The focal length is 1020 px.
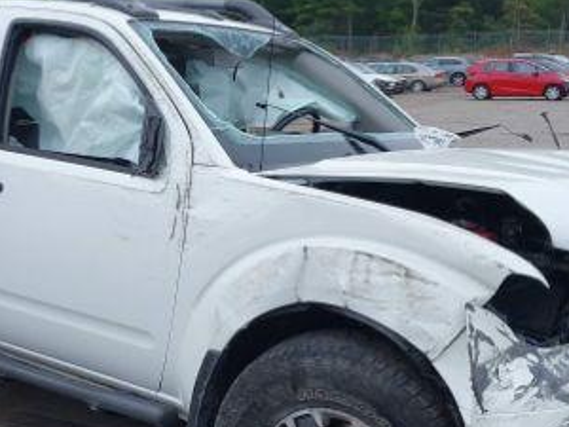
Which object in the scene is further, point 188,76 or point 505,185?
point 188,76

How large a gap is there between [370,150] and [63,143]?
1259 mm

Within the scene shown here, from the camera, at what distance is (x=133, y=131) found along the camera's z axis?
3863 millimetres

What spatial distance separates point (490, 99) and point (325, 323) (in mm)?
38020

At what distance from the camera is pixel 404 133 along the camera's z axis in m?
4.73

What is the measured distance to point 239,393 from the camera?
3397 mm

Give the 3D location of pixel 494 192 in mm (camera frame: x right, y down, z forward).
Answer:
(632, -61, 3161)

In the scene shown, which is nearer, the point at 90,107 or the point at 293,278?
the point at 293,278

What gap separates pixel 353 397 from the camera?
10.4ft

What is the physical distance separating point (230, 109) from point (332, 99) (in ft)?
2.48

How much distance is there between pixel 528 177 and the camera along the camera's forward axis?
10.8 feet

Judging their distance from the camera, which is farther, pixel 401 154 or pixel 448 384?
pixel 401 154

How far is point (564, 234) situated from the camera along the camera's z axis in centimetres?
307

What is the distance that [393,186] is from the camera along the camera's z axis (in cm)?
363

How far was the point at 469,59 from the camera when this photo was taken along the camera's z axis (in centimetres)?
6339

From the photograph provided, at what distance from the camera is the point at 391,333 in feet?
10.3

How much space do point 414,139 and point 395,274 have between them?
1.67 meters

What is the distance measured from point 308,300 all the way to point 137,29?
1.36m

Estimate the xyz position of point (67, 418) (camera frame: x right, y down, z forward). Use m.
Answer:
(-1.06, 1.00, 4.85)

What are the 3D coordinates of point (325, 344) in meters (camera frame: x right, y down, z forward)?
(0.13, 0.42, 3.28)

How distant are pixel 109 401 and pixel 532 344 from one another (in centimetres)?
157
